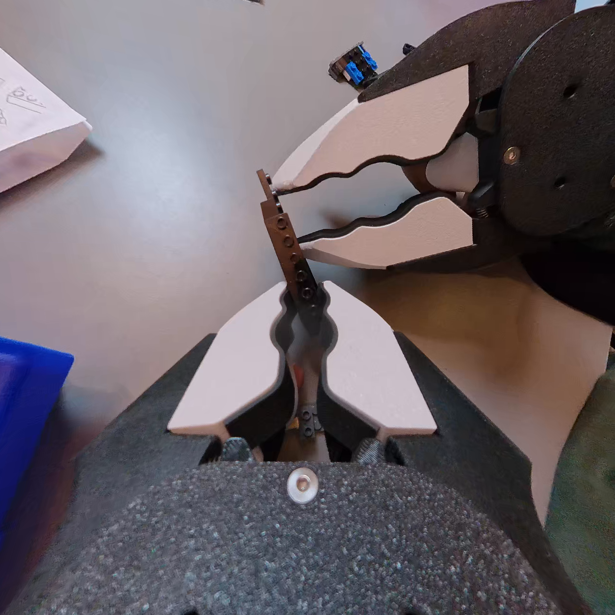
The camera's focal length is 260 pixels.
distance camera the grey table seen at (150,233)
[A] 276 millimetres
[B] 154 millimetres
B
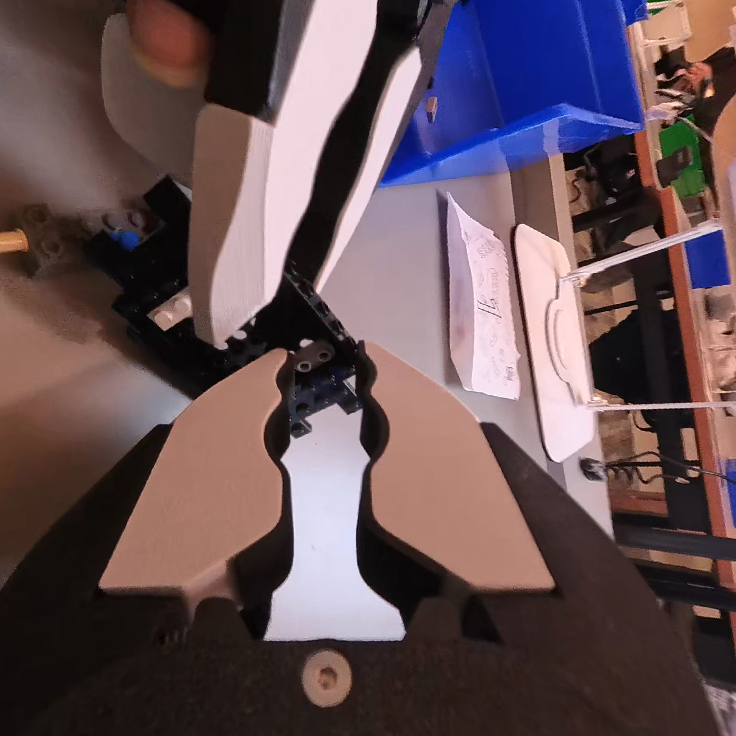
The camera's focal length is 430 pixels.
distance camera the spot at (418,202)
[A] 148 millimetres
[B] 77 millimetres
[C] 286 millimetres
C
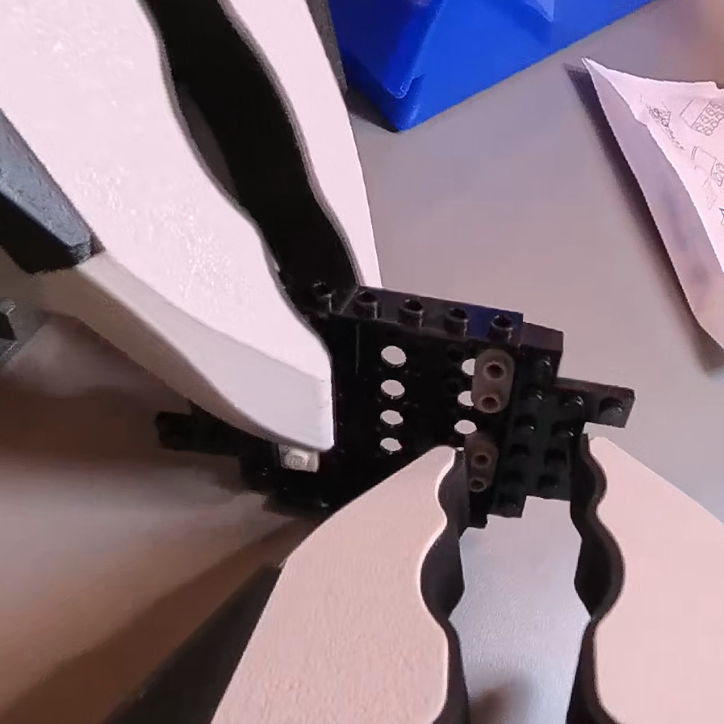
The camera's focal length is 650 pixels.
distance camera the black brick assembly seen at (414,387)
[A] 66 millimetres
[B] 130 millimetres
B
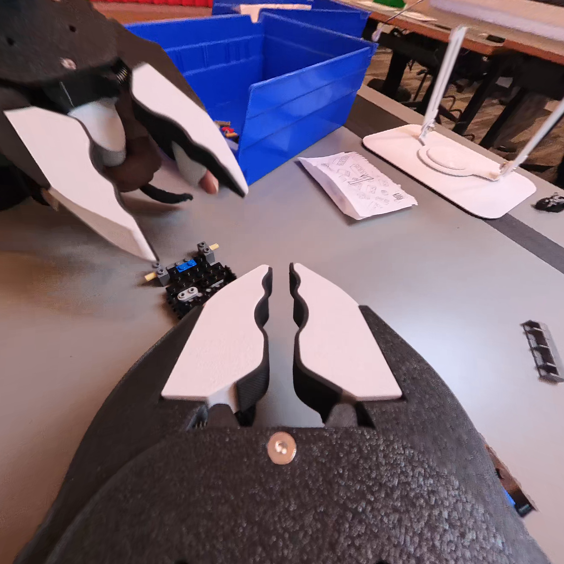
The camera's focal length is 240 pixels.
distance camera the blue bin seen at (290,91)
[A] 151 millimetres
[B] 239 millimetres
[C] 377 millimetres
B
